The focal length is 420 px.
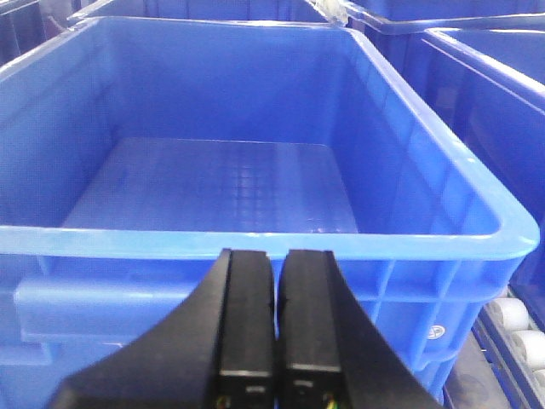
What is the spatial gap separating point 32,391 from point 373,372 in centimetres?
22.3

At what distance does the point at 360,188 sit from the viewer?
1.400ft

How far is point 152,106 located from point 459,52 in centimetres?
38.2

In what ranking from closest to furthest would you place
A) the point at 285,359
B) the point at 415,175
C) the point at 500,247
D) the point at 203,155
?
the point at 285,359 → the point at 500,247 → the point at 415,175 → the point at 203,155

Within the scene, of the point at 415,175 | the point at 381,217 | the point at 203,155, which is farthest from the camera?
the point at 203,155

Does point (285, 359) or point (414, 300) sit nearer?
point (285, 359)

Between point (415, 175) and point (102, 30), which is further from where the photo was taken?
point (102, 30)

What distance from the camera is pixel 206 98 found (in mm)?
556

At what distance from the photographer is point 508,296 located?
0.400 meters

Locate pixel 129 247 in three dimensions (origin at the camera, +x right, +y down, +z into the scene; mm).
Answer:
(-54, 26, 171)

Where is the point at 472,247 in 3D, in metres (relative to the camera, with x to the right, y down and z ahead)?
(0.088, 0.027, 0.178)

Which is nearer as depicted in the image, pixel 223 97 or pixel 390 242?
pixel 390 242

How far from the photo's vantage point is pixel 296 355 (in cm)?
7.7

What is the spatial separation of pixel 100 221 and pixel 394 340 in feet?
1.022

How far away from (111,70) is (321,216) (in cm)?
31.6

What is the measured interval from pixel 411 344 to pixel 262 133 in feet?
1.335

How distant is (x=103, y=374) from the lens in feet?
0.204

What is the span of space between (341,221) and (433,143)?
0.640 ft

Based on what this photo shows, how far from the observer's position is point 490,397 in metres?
0.262

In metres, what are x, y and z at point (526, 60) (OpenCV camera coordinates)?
(0.367, -0.172, 0.589)

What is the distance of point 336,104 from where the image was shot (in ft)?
1.792

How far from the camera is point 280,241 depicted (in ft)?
0.591

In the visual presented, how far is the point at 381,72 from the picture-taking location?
373 millimetres
